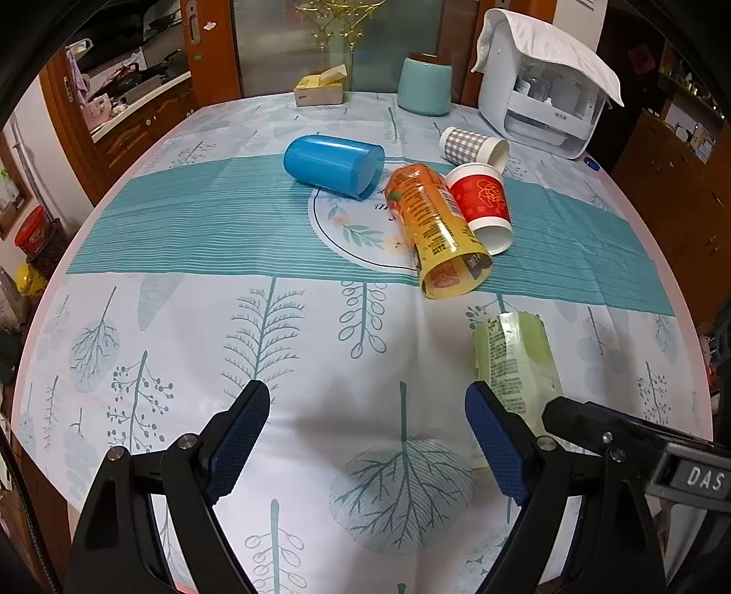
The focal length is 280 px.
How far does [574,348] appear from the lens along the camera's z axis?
0.716 feet

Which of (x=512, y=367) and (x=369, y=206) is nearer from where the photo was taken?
(x=512, y=367)

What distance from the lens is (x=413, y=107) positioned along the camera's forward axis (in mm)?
460

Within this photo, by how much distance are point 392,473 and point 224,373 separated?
0.473 ft

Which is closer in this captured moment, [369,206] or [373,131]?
[369,206]

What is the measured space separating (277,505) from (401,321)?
169 mm

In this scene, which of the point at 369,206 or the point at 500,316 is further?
the point at 369,206

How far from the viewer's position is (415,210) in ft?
0.734

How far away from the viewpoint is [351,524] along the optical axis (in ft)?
0.479

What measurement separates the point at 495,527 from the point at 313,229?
1.022 ft

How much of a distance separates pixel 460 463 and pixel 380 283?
159 millimetres

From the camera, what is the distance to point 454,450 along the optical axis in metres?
0.174

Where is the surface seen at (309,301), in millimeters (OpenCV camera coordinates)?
(-45, -7, 232)

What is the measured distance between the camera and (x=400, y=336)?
218 mm

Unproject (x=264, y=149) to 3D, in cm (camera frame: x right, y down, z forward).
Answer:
(-15.5, -25.2, 36.9)

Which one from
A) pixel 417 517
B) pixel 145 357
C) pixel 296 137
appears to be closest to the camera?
pixel 417 517

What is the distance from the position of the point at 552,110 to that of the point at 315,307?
1.886 ft

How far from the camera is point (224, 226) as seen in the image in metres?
0.276

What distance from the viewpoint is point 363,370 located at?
0.203 metres

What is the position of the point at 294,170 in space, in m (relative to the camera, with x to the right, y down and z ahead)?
(-0.078, -0.158, 0.283)

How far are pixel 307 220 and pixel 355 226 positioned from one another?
2.05 inches

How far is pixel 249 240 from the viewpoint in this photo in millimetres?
266

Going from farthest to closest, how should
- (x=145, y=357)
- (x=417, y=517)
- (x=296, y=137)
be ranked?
(x=296, y=137)
(x=145, y=357)
(x=417, y=517)
